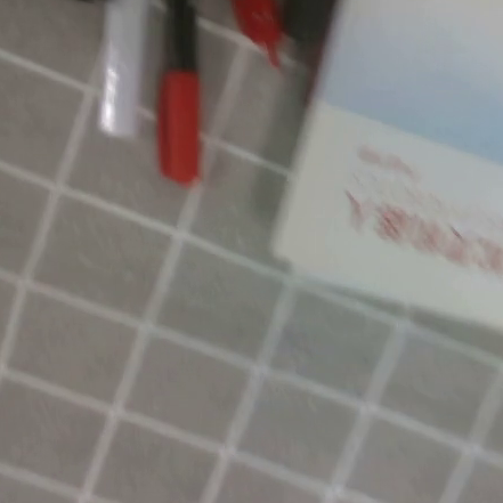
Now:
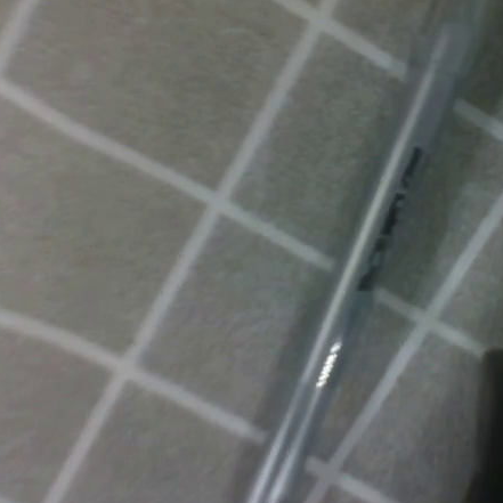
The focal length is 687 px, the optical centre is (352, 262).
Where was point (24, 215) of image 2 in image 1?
out of view
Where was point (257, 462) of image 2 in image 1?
out of view
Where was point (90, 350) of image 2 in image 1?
out of view
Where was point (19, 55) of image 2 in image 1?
out of view
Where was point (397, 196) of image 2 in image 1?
out of view
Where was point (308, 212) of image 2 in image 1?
out of view
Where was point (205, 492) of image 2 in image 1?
out of view
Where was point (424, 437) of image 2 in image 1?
out of view
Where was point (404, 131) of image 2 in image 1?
out of view
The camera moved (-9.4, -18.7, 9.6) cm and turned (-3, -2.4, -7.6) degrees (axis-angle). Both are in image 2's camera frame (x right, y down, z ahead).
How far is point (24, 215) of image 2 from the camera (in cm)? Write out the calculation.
Match in image 1: out of view, so can't triangulate
Estimated depth: about 14.2 cm
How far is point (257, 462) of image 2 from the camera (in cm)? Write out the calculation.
Match in image 1: out of view, so can't triangulate
Estimated depth: about 15.4 cm
